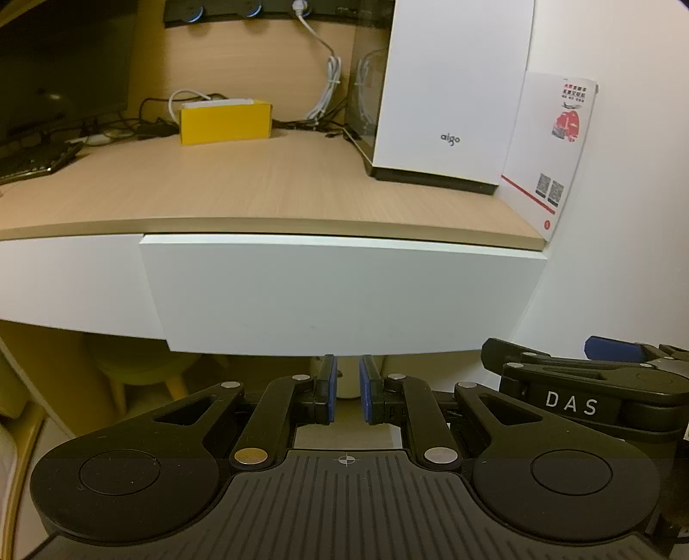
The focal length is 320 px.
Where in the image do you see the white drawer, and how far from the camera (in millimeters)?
[336, 297], 397 millimeters

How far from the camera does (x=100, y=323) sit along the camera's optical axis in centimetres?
31.4

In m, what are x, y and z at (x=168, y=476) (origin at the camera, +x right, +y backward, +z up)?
(-0.035, -0.047, -0.037)

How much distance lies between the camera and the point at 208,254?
31.4 cm

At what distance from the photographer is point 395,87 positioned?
0.402 metres

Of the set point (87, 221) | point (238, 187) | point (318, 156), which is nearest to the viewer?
point (87, 221)

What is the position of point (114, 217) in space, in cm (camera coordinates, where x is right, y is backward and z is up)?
(-25.3, -27.2, 7.2)

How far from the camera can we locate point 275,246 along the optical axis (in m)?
0.332

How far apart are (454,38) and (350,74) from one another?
34.8 centimetres

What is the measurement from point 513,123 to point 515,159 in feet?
0.226

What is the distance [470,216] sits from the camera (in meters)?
0.402

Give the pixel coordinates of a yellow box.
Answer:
(226, 123)

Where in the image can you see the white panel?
(69, 280)

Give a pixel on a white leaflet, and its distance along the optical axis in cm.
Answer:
[553,151], 37.1 cm

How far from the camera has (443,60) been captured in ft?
1.277

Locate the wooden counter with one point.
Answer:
(224,190)

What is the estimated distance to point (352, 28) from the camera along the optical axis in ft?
2.000

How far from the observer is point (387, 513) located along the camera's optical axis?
4.4 cm

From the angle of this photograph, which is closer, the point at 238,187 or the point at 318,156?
the point at 238,187

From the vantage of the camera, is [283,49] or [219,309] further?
[283,49]

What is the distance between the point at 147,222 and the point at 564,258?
529 mm

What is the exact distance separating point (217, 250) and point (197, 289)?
0.189ft
